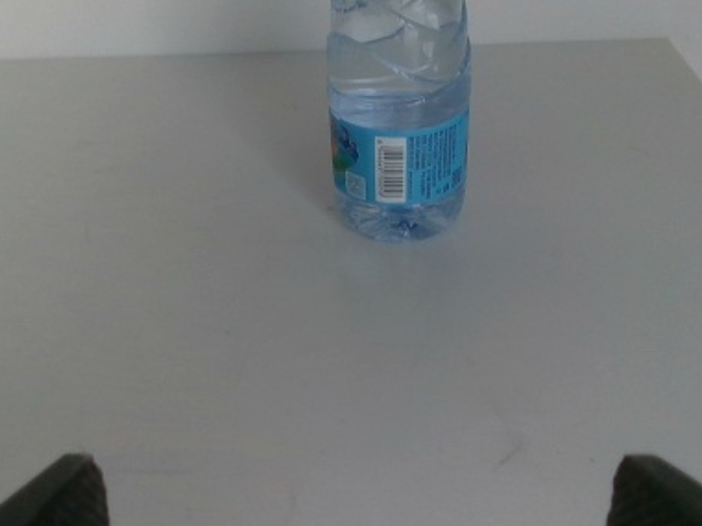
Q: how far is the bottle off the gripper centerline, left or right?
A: Right by 1.3 inches
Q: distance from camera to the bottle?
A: Roughly 14.6 inches
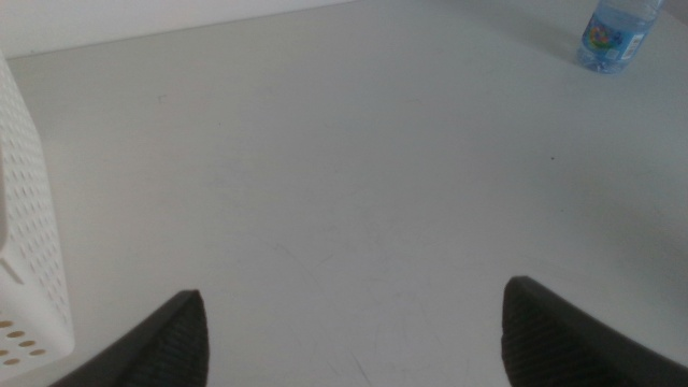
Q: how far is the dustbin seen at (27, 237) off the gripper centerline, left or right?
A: Left by 8.0 inches
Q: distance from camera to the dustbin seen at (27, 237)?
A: Roughly 12.0 inches
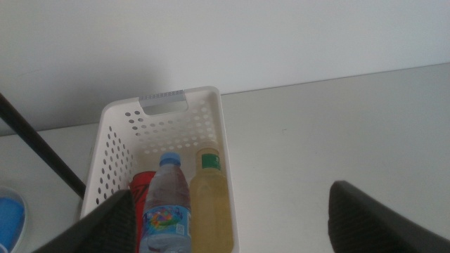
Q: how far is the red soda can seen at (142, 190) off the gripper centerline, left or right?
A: Left by 5.1 inches
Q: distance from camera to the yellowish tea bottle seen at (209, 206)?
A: Roughly 16.8 inches
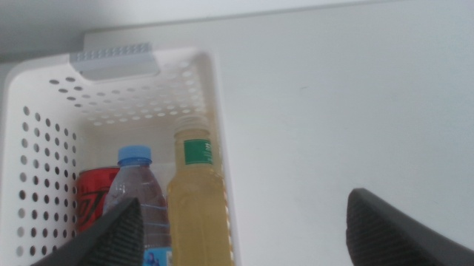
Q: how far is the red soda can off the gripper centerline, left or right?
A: Left by 5.9 inches
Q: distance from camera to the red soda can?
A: Roughly 13.3 inches
